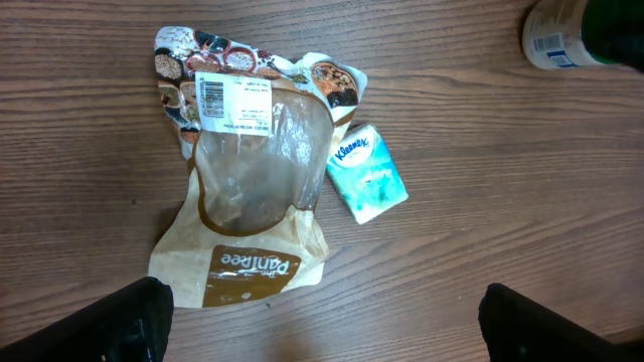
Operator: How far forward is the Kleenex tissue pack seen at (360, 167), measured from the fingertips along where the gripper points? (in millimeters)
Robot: approx. 180 mm
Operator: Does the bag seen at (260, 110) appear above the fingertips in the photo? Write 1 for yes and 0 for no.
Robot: 1
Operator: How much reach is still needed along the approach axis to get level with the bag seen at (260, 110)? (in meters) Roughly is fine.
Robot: approx. 0.15 m
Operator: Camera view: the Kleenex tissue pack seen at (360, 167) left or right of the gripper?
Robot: right
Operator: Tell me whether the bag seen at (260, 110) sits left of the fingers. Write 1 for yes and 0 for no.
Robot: 1
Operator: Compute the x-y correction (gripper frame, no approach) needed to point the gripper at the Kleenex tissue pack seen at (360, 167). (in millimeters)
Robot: right by 31 mm, then down by 37 mm
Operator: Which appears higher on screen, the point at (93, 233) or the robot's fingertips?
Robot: the point at (93, 233)
